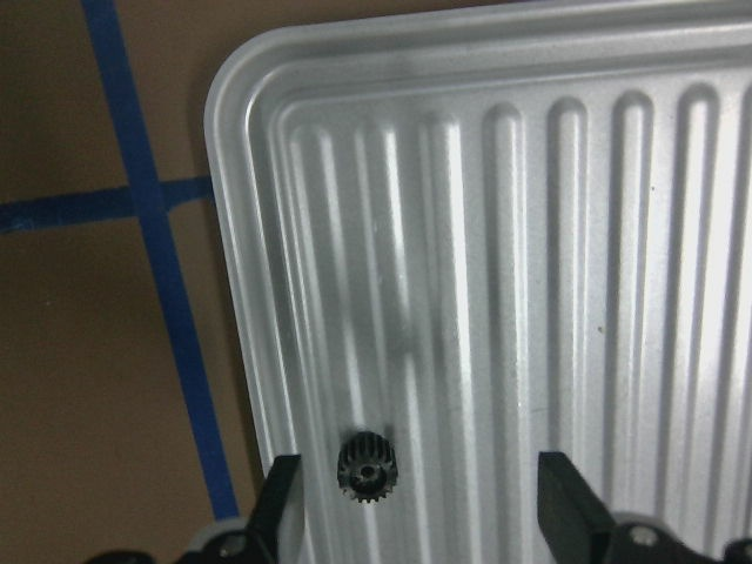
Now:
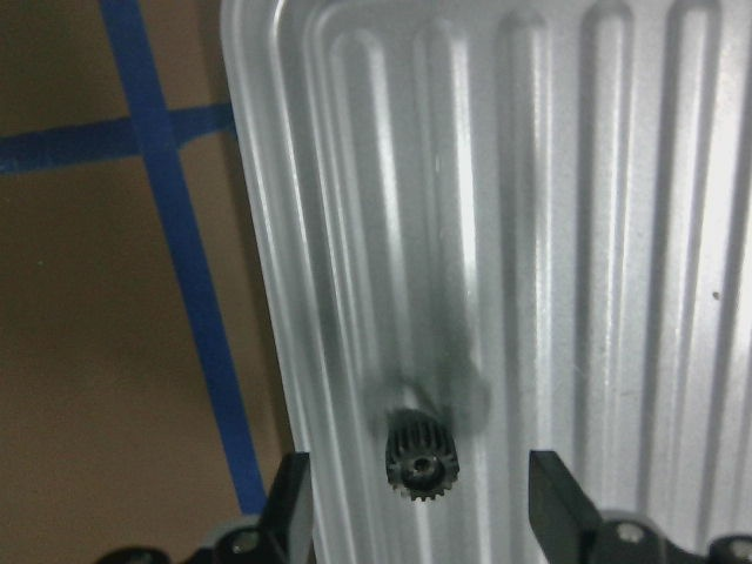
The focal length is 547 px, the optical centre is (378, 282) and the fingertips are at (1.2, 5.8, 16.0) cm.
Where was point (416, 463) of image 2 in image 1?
[363, 470]
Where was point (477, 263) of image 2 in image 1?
[410, 304]
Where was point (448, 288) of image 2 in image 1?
[387, 324]
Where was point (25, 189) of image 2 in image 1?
[38, 243]
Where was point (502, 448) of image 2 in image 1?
[435, 457]
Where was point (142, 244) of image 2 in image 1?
[135, 288]
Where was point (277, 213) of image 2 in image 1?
[247, 264]
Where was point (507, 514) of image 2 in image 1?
[441, 515]
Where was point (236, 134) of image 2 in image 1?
[215, 202]
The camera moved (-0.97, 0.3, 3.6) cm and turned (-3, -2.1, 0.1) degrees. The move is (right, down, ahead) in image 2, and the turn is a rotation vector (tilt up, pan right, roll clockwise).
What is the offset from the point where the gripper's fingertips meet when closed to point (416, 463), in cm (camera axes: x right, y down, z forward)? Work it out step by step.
Match in image 1: (363, 470)
Lens distortion: small
Corrected for the turn = (363, 470) rotated by (3, 2.1, -0.1) degrees = (383, 438)
Disparity in x = 383 - 416 = -33 px
Pixels from centre = 383 - 378 = 5 px
Depth = (focal length * move right - pixels from centre * move ahead) / disparity = (547 * (-0.97) - 5 * 3.6) / (-33) = (-530.59 - 18) / (-33) = -548.59 / (-33) = 16.6 cm
Right of the camera = (x - centre x) * depth / focal length = (416 - 378) * 16.6 / 547 = 1.2 cm
Down from the camera = (y - centre y) * depth / focal length = (463 - 282) * 16.6 / 547 = 5.5 cm
From the fingertips = (right, down, depth) - fingertips = (1.2, 5.5, 16.6) - (1.2, 5.8, 16.0) = (0.0, -0.3, 0.6) cm
Between the fingers? maybe
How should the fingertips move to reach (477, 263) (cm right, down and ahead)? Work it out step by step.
Match in image 1: (410, 304)
Lens distortion: small
Corrected for the turn = (410, 304) rotated by (3, 2.1, -0.1) degrees = (430, 275)
Disparity in x = 430 - 477 = -47 px
Pixels from centre = 430 - 378 = 52 px
Depth = (focal length * move right - pixels from centre * move ahead) / disparity = (547 * (-0.97) - 52 * 3.6) / (-47) = (-530.59 - 187.2) / (-47) = -717.79 / (-47) = 15.3 cm
Right of the camera = (x - centre x) * depth / focal length = (477 - 378) * 15.3 / 547 = 2.8 cm
Down from the camera = (y - centre y) * depth / focal length = (263 - 282) * 15.3 / 547 = -0.5 cm
From the fingertips = (right, down, depth) - fingertips = (2.8, -0.5, 15.3) - (1.2, 5.8, 16.0) = (1.6, -6.3, -0.7) cm
Between the fingers? no
